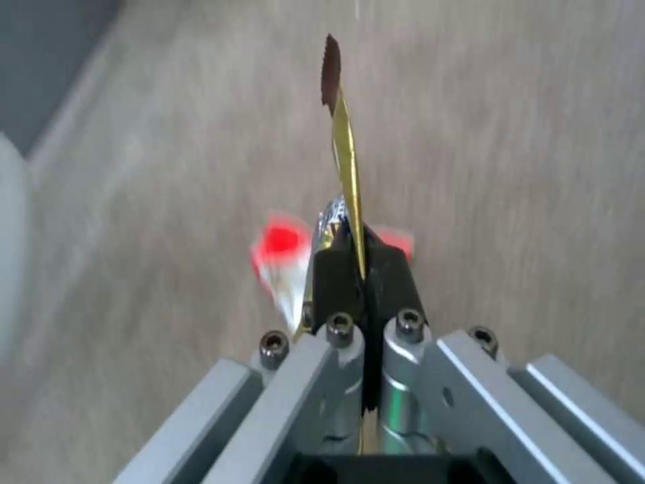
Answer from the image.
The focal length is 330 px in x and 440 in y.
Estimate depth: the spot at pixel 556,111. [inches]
Around 13.3 inches
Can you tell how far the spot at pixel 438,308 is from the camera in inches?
Around 12.2 inches
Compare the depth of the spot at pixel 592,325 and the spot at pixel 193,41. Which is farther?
The spot at pixel 193,41
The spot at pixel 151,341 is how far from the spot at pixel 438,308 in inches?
Around 13.6 inches
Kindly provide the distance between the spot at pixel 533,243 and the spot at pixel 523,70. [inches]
Around 6.4 inches
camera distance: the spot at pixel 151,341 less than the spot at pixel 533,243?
No
